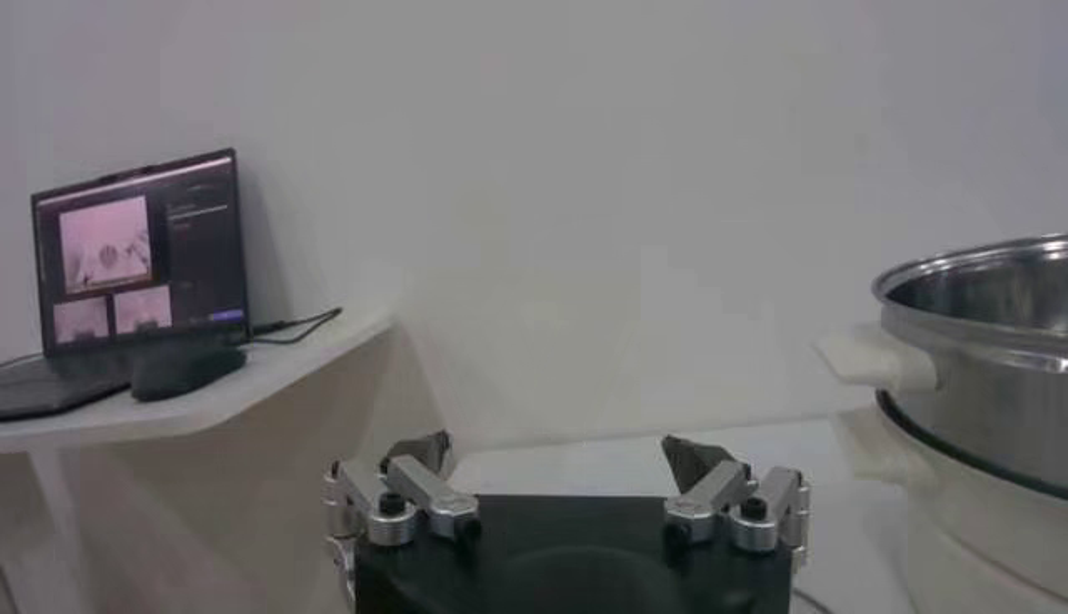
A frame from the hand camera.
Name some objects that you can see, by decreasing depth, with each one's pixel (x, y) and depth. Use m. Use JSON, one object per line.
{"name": "black laptop", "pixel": [132, 264], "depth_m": 0.742}
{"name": "black computer mouse", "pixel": [176, 371], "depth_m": 0.472}
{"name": "silver steamer pot", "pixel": [968, 352], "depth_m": 0.260}

